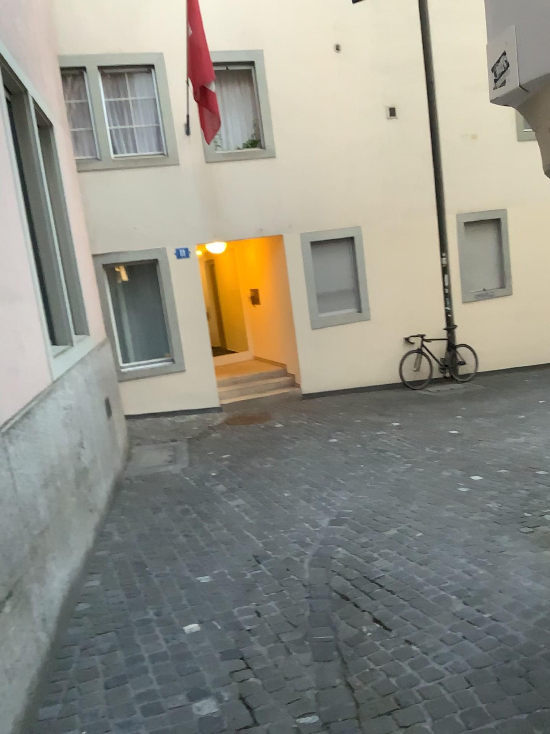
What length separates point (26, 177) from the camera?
4906 millimetres

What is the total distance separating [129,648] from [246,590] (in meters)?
0.75

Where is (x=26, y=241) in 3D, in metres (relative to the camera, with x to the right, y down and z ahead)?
(-1.62, -0.77, 3.99)

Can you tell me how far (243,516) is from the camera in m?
4.68

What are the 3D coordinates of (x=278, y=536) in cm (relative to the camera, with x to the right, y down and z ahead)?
(3, 122, 421)

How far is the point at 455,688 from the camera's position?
235 cm

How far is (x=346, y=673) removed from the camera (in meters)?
2.57

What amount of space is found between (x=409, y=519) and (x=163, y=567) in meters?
1.70

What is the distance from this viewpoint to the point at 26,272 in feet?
12.4

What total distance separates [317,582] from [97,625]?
1.20m

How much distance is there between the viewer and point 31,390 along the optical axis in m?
3.40

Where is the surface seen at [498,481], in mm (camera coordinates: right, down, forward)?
(1771, 966, 4824)

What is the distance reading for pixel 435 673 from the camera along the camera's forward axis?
246 cm

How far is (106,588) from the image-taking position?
361cm

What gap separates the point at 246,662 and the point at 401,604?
0.83 metres

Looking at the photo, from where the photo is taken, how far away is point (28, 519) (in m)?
2.97
